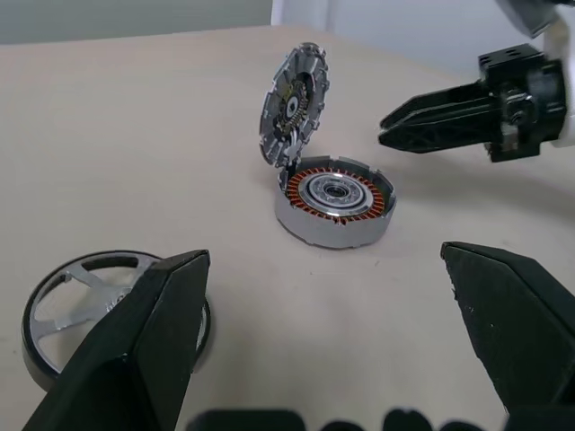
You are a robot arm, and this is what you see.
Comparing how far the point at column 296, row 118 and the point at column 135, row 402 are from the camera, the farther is the point at column 296, row 118.
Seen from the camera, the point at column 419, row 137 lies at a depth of 24.3 centimetres.
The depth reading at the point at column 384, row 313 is 20.1 centimetres.
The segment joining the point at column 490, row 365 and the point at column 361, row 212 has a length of 16.6 centimetres.
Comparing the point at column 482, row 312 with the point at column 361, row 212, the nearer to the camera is the point at column 482, row 312.
